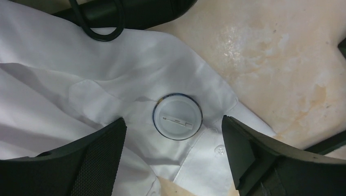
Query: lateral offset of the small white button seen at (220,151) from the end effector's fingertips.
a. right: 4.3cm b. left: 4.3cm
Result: a. right: 4.3cm
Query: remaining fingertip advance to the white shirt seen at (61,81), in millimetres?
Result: 16mm
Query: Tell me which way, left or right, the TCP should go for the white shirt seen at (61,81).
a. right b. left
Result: b. left
